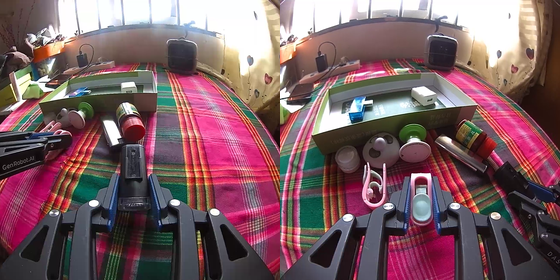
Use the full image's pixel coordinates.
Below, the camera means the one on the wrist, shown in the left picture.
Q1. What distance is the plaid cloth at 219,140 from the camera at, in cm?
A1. Approx. 17.0 cm

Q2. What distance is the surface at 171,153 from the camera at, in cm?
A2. Approx. 15.5 cm

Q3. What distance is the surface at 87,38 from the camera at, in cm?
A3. Approx. 54.2 cm

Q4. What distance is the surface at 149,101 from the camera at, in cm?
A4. Approx. 21.0 cm

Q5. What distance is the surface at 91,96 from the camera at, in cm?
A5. Approx. 20.4 cm

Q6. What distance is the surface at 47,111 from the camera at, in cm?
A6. Approx. 22.3 cm

